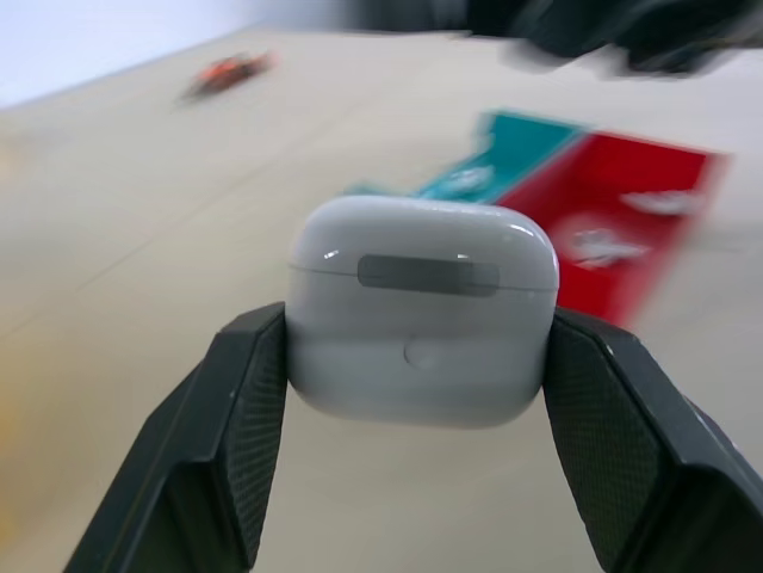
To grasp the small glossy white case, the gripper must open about 5 centimeters.
